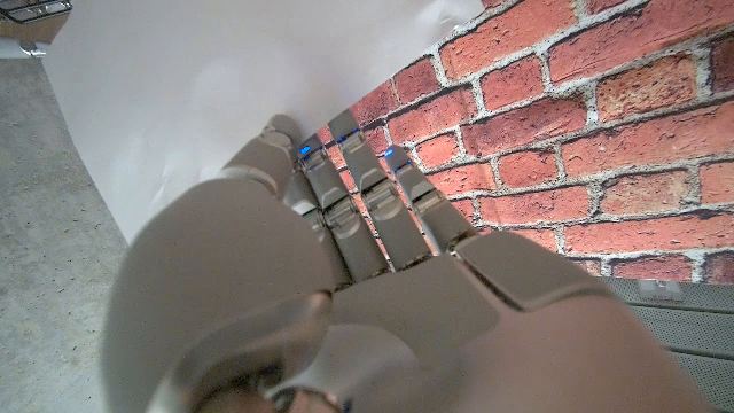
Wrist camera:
### What's the z-distance of pixel <561, 130> from the camera, in inches?
~15.8 in

### Is it the case that pixel <397, 80> lies farther from the camera than pixel <603, 163>?
yes

### Say the depth of pixel <607, 75>. Measure in inches.
~14.0 in

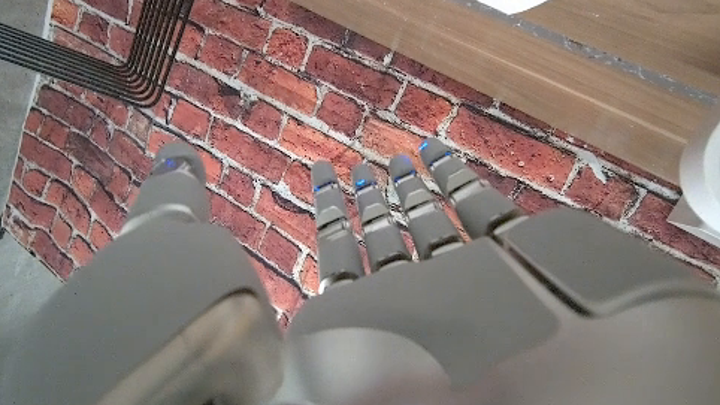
### What's the z-distance of pixel <11, 257> from the camera, in inches?
~38.9 in

### Is it the case that pixel <424, 136> lies farther from the camera than pixel <239, 165>?
no

### Say the depth of pixel <683, 203>. Measure in inches.
~18.6 in

